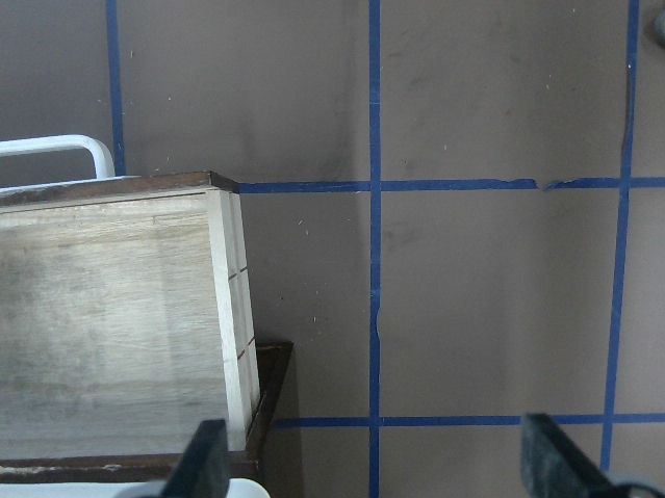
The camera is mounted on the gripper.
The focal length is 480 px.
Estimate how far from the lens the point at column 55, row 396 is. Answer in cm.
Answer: 35.4 cm.
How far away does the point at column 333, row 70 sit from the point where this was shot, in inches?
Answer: 17.5 in.
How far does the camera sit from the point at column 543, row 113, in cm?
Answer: 44.7 cm.
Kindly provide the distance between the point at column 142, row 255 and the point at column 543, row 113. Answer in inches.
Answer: 14.6 in.
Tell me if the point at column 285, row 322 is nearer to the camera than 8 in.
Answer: No.
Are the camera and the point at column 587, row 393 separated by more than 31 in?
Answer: No.
